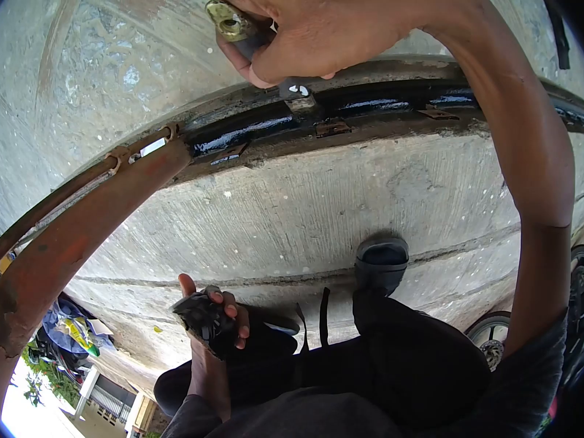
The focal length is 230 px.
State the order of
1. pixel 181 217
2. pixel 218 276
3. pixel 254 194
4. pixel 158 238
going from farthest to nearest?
pixel 218 276, pixel 158 238, pixel 181 217, pixel 254 194

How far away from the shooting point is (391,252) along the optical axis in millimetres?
405

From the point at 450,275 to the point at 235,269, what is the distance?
0.594 metres

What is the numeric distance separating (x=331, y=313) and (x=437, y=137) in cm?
57.0

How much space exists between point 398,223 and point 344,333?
0.591 m

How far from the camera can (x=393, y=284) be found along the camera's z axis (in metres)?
0.432

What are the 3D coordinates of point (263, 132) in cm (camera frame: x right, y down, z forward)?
(-3.4, -10.3, 25.5)

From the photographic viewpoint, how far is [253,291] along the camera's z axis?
571 millimetres

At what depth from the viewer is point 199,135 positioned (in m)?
0.259

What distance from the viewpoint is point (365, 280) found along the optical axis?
0.419m

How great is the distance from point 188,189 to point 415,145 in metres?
0.375

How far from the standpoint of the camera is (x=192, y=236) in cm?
43.3

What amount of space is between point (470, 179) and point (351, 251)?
0.924 feet

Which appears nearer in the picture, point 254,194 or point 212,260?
point 254,194

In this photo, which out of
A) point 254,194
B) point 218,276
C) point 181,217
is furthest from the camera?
point 218,276

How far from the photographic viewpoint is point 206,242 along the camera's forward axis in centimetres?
44.2

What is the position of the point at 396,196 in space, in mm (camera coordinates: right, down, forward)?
(175, -37, 345)

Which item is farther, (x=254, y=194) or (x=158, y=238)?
(x=158, y=238)

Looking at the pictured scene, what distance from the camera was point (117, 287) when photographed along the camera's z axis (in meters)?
0.681

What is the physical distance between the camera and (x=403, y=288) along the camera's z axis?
21.77 inches

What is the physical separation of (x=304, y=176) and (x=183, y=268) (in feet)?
1.291

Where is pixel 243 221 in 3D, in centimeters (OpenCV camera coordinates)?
(-8.6, 0.4, 39.8)
